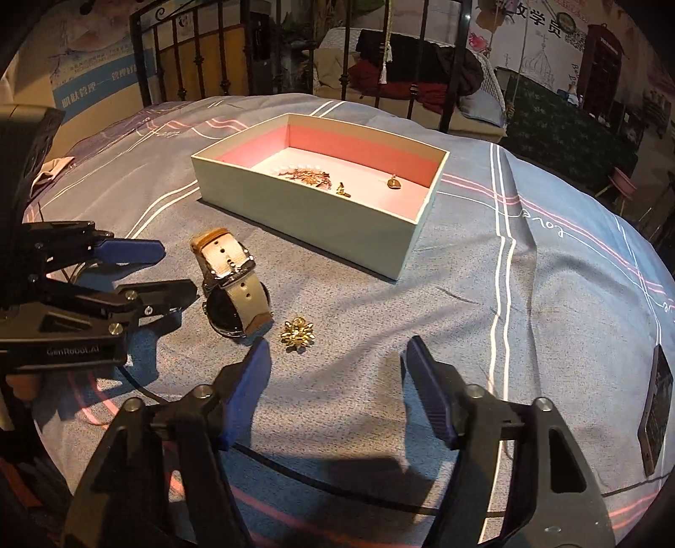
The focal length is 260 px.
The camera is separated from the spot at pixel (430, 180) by 25 cm.
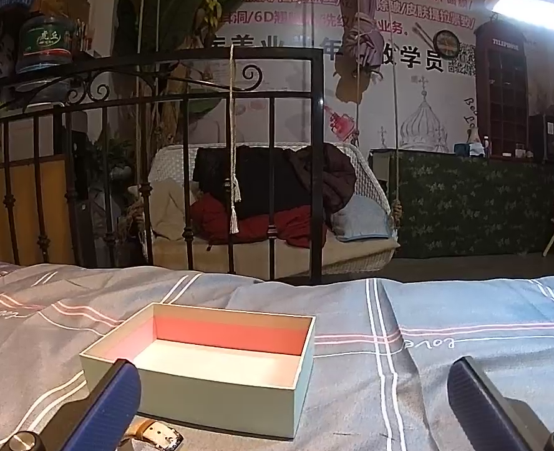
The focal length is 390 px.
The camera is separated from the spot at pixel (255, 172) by 179 cm.
